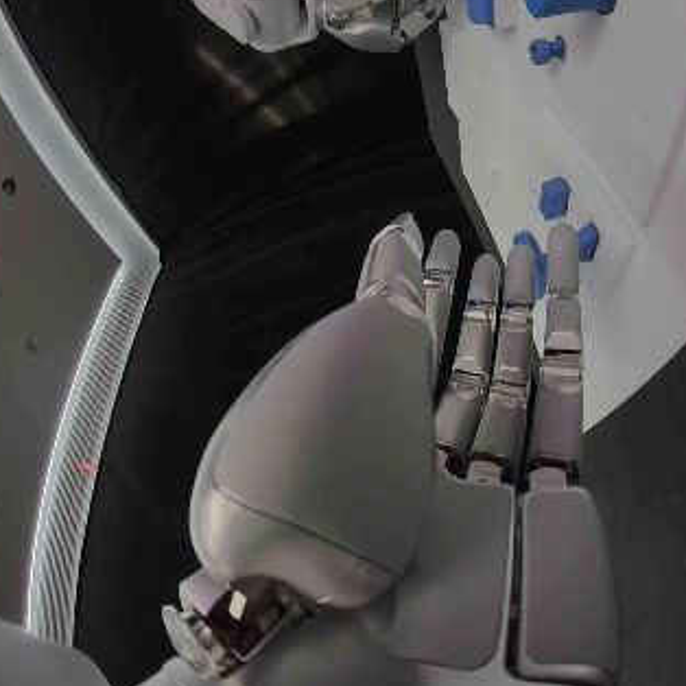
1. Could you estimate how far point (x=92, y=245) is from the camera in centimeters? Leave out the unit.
101.3
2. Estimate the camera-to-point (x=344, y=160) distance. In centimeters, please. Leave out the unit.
101.3
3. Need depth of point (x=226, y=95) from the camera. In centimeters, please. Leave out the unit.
79.2
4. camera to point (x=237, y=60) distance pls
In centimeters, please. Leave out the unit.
70.3
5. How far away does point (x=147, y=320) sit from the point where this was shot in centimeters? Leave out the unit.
123.4
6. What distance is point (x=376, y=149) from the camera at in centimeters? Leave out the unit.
97.4
